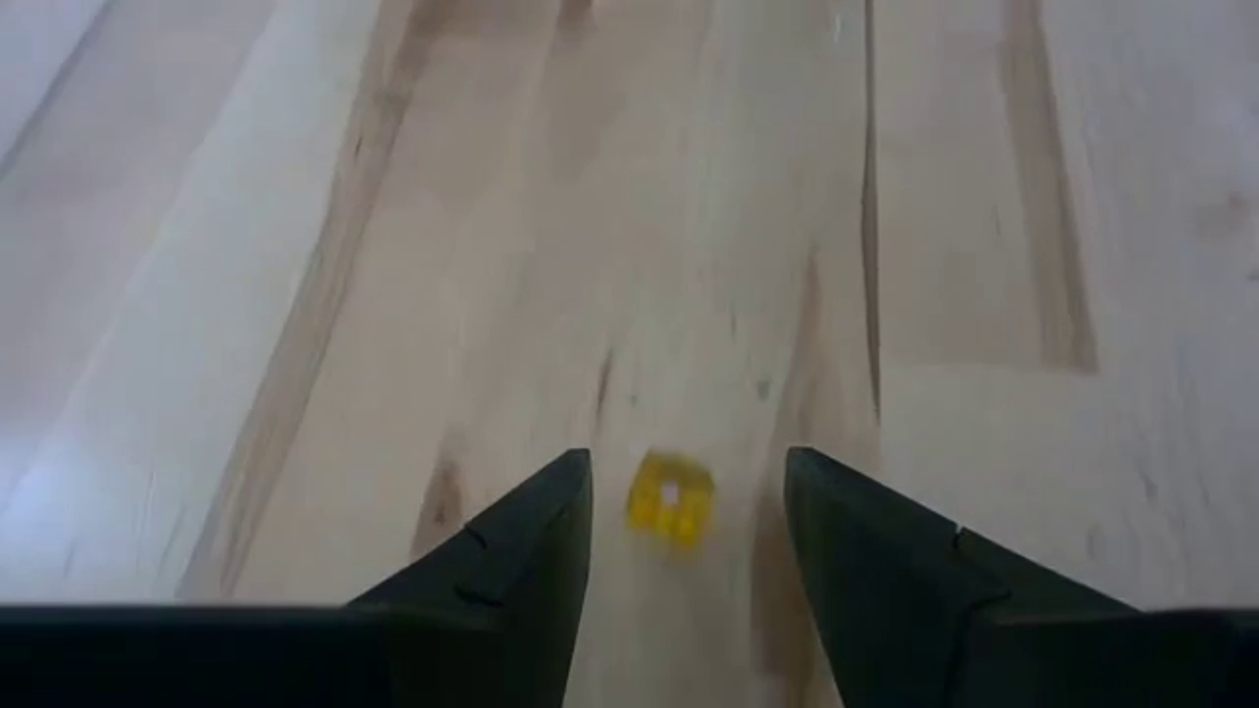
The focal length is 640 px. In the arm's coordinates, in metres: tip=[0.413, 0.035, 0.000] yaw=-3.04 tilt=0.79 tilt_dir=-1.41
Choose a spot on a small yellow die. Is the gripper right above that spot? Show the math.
Small yellow die: at (669, 498)
Spot straight below the gripper: (692, 489)
Gap right in the image ≈ -0.004 m
Gap up in the image ≈ -0.002 m
Image right, in the arm's axes = (cos(yaw), sin(yaw)) = (cos(-3.04), sin(-3.04)) = (-0.995, -0.101)
Image up, in the arm's axes = (-sin(yaw), cos(yaw)) = (0.101, -0.995)
Move = gap right × image right + gap up × image up = -0.004 × (-0.995, -0.101) + (-0.002) × (0.101, -0.995) = (0.004, 0.002) m
Target = tip + move = (0.413, 0.035) + (0.004, 0.002) = (0.417, 0.037) m
Distance to move = √(0.004² + 0.002²) = 0.004 m
Lined up (within 0.02 m)? 0.004 < 0.02, so yes
